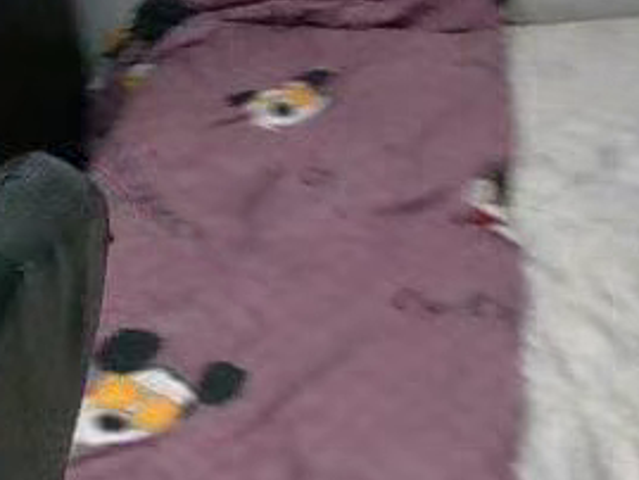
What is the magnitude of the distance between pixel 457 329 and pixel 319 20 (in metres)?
0.619

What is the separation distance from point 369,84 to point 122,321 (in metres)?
0.443

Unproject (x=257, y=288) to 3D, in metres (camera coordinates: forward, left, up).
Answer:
(0.809, 0.052, -0.039)

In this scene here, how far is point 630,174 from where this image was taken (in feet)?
3.075

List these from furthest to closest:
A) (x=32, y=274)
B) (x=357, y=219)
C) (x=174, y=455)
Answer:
(x=357, y=219)
(x=174, y=455)
(x=32, y=274)

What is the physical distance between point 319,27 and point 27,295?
1.200 metres

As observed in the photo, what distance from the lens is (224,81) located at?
3.797ft

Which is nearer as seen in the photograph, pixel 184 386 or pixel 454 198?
pixel 184 386

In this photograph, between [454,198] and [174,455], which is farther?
[454,198]

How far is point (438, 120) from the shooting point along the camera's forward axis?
100.8cm

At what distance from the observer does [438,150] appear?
0.955 meters

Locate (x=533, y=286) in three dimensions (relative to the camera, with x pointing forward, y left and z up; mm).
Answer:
(805, -175, -37)

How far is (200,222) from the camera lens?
2.970ft

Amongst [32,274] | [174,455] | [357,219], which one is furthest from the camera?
[357,219]

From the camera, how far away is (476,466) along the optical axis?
622mm

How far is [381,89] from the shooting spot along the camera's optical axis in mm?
1083

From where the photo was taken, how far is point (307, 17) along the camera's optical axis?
4.079ft

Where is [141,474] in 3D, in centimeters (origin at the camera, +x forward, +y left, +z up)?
(65.4, 11.8, -15.4)

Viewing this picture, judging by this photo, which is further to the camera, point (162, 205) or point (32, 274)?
point (162, 205)

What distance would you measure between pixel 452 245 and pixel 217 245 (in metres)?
0.209

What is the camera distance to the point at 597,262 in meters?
0.825

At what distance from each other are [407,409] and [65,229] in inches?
23.74

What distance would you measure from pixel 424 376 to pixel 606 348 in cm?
14.5
